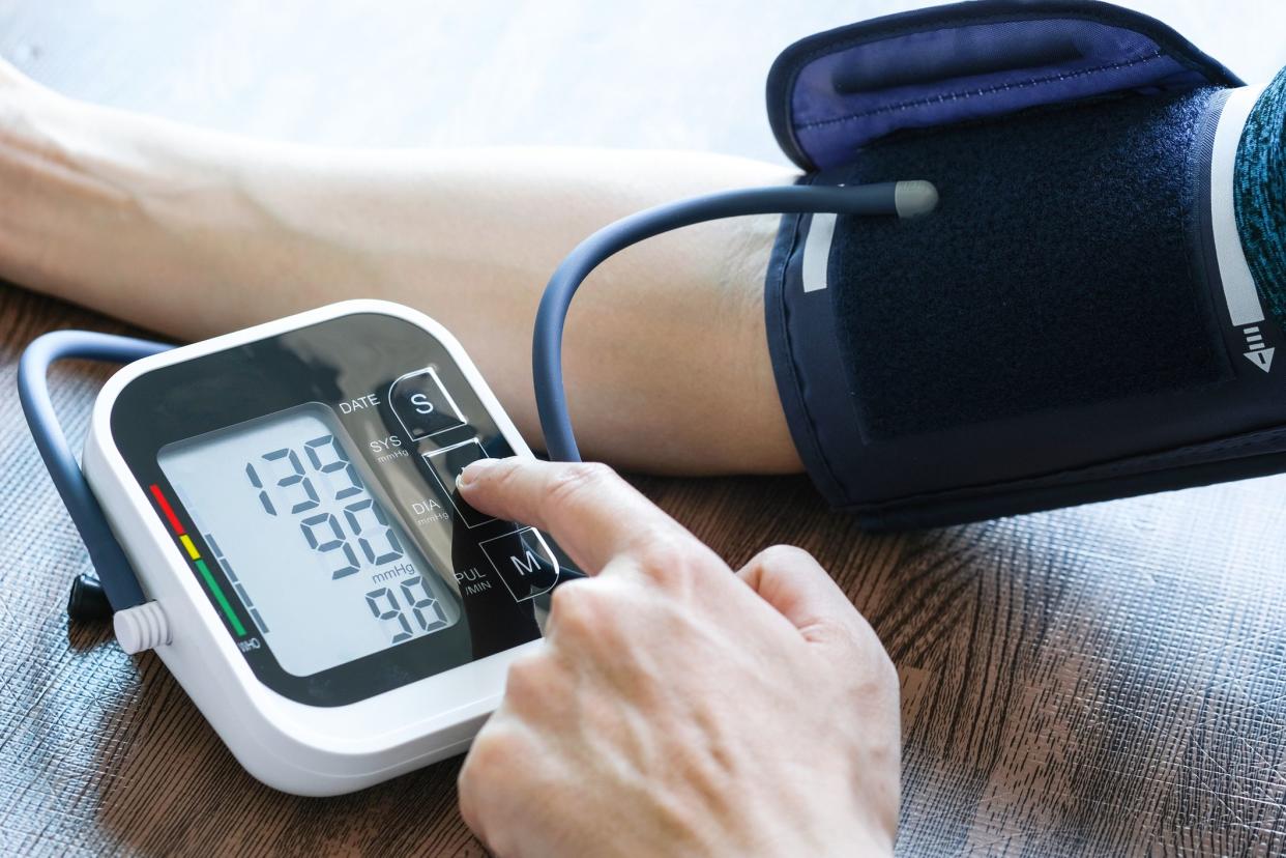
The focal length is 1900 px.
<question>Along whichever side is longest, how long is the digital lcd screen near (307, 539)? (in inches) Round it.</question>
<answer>Looks like 3 in.</answer>
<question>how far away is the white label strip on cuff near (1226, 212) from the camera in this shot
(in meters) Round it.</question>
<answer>The camera is 0.53 m from the white label strip on cuff near (1226, 212).</answer>
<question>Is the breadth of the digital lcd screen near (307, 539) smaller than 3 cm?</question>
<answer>Nope</answer>
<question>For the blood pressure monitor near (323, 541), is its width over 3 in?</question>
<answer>Yep</answer>
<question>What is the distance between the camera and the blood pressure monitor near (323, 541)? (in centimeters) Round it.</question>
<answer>53 cm, roughly.</answer>
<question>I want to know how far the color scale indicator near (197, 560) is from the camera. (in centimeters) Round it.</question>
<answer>51 cm or so.</answer>
